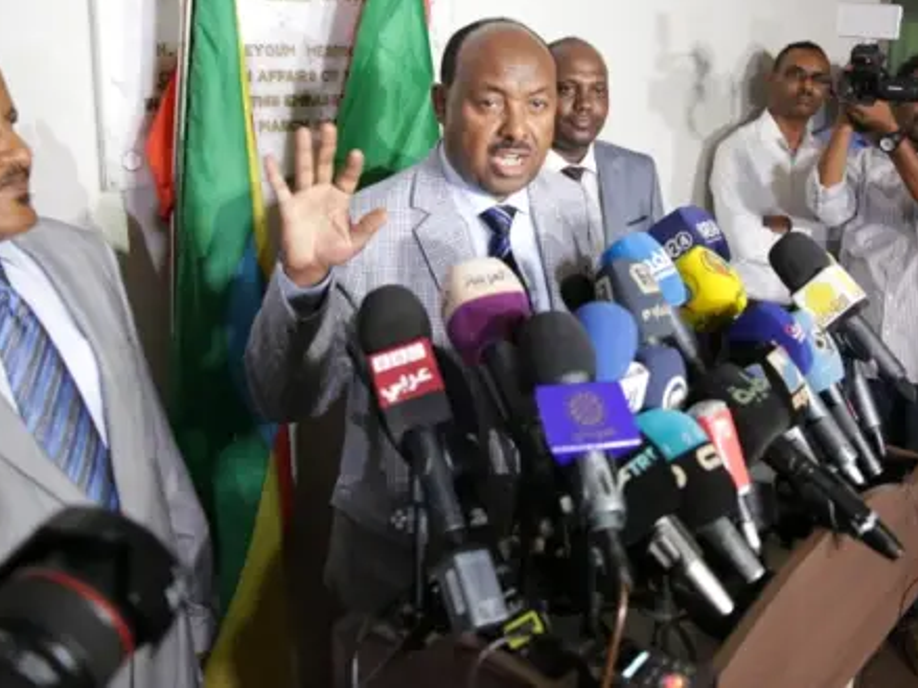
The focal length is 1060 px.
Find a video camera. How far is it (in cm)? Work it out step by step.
Location: (870, 57)
Edges: (860, 5), (885, 99)
Size in the image = sqrt((885 - 860)**2 + (99 - 5)**2) = 97 px
True size ~ 26.4 cm
Distance from the camera = focal length * true size / size in the image = 1060 * 26.4 / 97 = 288.5 cm
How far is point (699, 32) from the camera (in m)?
3.64
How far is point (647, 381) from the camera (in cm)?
154.2
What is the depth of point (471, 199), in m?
1.92
